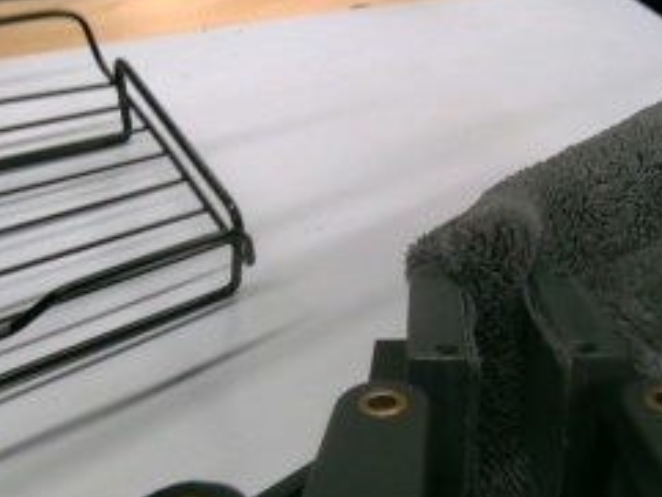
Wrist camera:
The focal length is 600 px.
Q1. What's the depth to the point at (550, 15)? Tell me briefly.
A1. Roughly 19.3 inches.

Q2. What's the depth to the point at (501, 146)? Tell me briefly.
A2. Roughly 13.8 inches.

Q3. What's the depth to the point at (9, 218)? Tell me briefly.
A3. Roughly 10.6 inches.

Q4. What's the depth to the point at (152, 81)? Tell me briefly.
A4. Roughly 13.7 inches.

Q5. What's the depth to the point at (292, 448)? Tell me briefly.
A5. Roughly 8.3 inches.

Q6. What's the depth to the point at (534, 1)? Tell me briefly.
A6. Roughly 19.9 inches.

Q7. I'd like to know the distance between the point at (9, 218) and the point at (534, 1). Answer in a sentence.
A7. It comes to 17.2 inches.

Q8. Camera distance of the point at (273, 39)? Answer in a sentence.
A8. The point at (273, 39) sits about 15.6 inches away.

